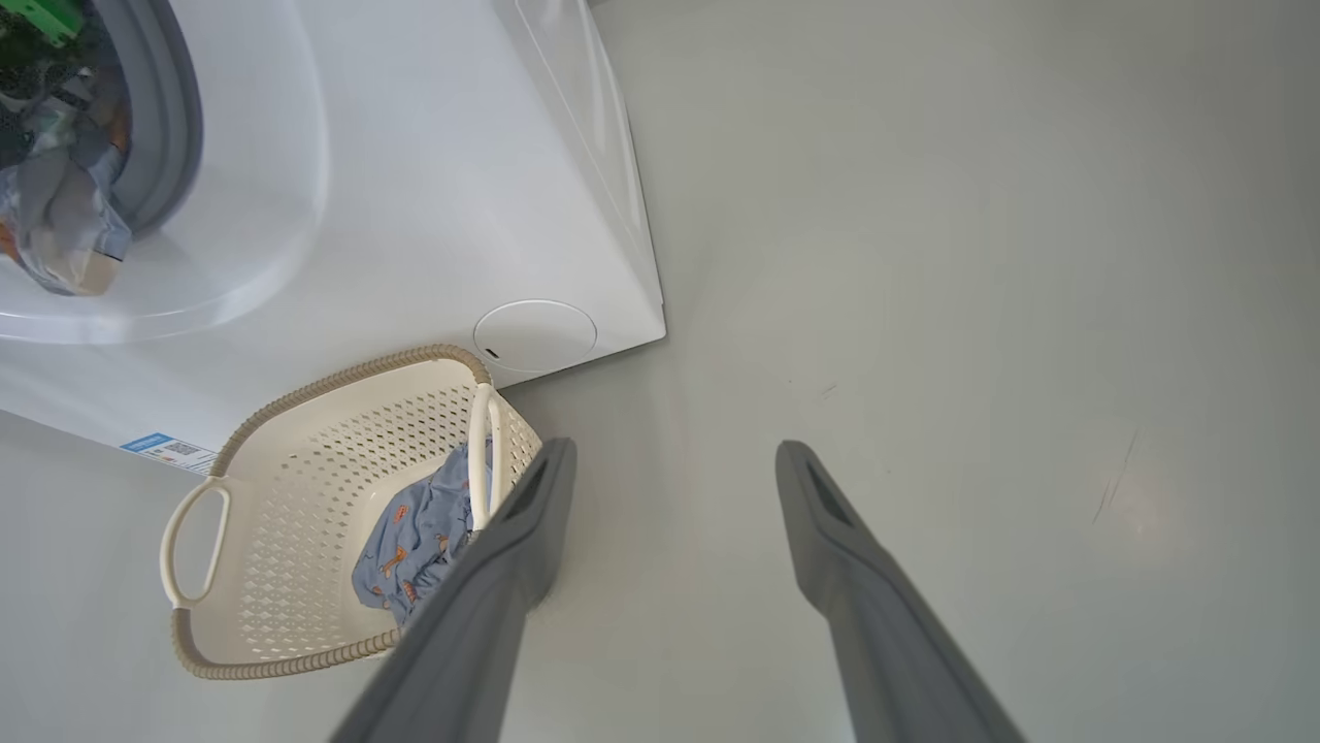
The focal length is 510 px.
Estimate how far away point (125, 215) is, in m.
0.297
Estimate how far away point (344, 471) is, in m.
0.491
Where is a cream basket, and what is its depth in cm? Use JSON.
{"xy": [359, 434], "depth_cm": 46.8}
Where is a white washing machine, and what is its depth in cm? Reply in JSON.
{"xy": [377, 189], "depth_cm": 29.3}
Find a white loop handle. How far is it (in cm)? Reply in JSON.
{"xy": [208, 486], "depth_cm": 40.6}
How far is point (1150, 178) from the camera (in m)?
0.407
